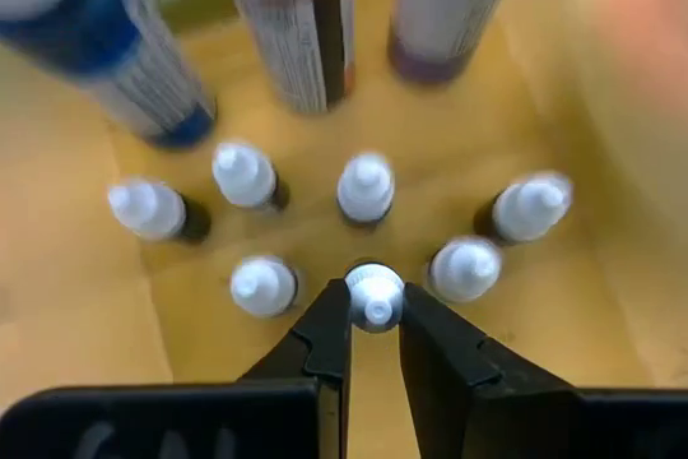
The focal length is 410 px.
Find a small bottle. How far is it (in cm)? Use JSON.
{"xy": [161, 216], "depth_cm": 12.4}
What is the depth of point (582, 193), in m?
0.156
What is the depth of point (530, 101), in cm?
16.4
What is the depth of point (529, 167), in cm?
16.0
